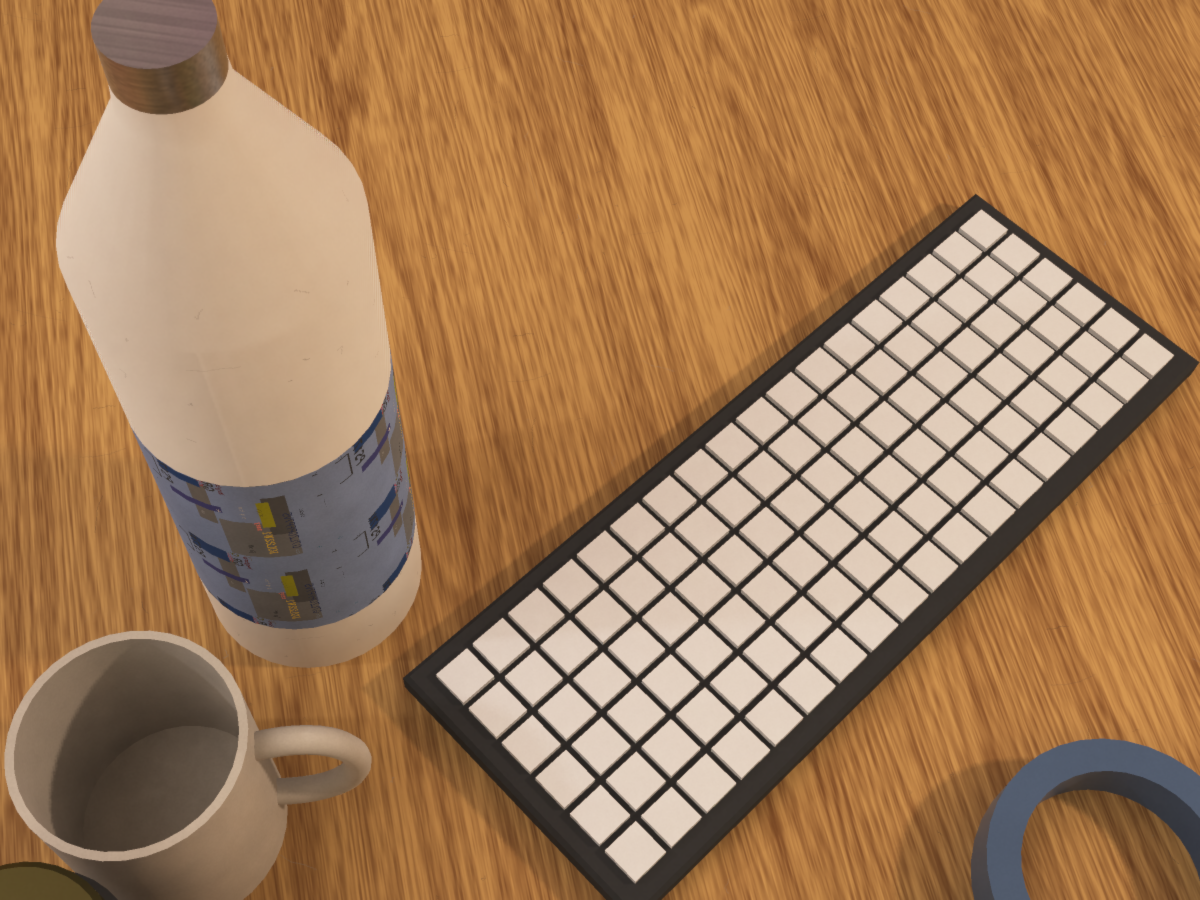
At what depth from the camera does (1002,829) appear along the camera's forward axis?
57.5cm

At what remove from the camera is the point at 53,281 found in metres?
0.710

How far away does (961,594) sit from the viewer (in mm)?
634

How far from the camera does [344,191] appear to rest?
0.435 meters

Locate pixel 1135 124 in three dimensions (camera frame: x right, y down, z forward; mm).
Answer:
(270, -164, 780)

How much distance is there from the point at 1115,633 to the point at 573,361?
0.260 meters

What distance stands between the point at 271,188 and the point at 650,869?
0.299m

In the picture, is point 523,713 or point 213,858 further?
point 523,713

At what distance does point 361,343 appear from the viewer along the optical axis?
463 mm

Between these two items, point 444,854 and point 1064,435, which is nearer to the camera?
point 444,854

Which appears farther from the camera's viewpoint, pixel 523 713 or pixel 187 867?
pixel 523 713

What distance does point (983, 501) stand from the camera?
65.1cm

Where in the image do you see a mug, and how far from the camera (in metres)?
(158,766), 0.596 metres

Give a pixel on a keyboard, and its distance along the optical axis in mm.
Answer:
(794, 550), 637 mm

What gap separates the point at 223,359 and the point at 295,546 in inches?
4.68

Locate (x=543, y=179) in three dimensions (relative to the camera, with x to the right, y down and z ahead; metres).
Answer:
(-0.027, -0.131, 0.749)

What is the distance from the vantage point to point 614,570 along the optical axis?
0.629 meters

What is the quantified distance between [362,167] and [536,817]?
334 mm

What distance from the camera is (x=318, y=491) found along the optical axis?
1.647 ft
